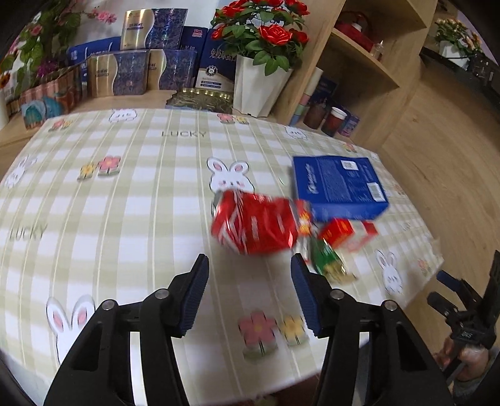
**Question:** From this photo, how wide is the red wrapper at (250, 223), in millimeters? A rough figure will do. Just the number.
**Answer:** 92

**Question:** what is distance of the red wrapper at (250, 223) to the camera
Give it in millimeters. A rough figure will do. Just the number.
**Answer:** 213

